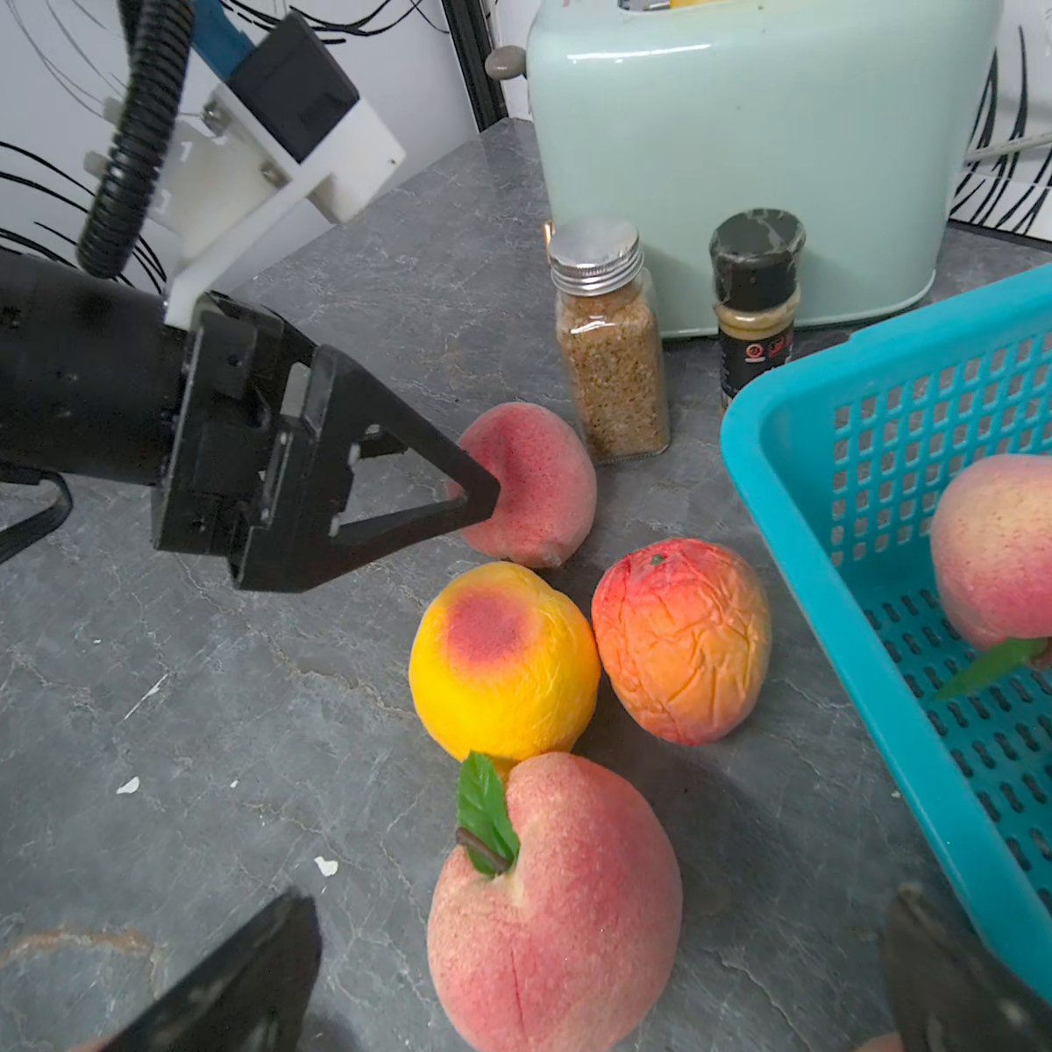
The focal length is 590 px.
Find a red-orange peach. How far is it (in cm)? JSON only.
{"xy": [556, 940], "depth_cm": 15.8}
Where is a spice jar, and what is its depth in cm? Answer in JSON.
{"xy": [608, 323], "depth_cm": 27.6}
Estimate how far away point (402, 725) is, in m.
0.274
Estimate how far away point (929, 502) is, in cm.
25.7
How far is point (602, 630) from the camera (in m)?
0.225
